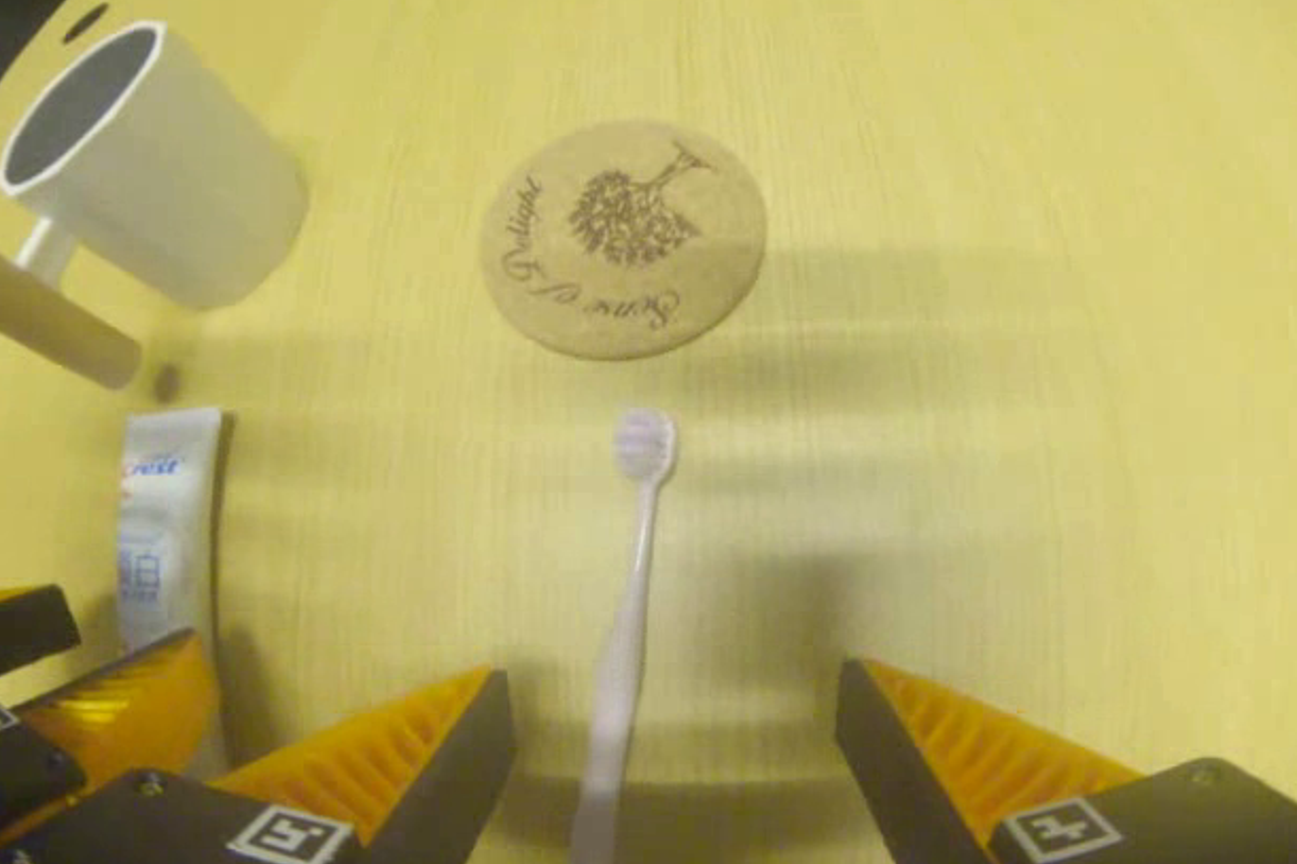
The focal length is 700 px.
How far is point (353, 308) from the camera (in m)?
0.220
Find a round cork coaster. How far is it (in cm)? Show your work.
Pixel: (625, 215)
Opposite edges: (482, 239), (765, 239)
Span in the image = 765 − 482 = 283 px
Real span ≈ 9.3 cm
Depth = focal length × real span / span in the image = 700 × 9.3 / 283 = 23.0 cm
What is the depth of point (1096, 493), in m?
0.178
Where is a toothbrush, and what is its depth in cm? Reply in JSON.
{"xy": [644, 444], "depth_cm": 19.5}
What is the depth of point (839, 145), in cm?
22.7
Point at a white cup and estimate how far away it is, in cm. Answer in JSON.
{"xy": [153, 179], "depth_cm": 15.6}
